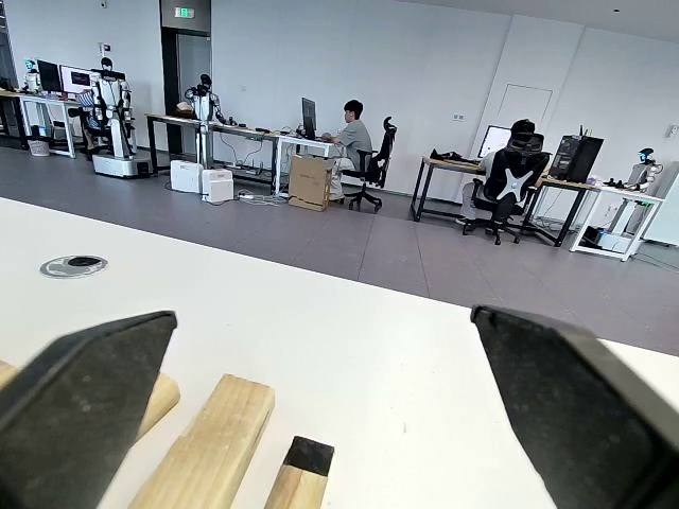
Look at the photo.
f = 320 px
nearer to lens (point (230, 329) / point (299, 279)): Point (230, 329).
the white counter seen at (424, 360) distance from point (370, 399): 73 millimeters.
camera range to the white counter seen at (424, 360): 281 millimeters.
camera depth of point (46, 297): 285 millimeters.
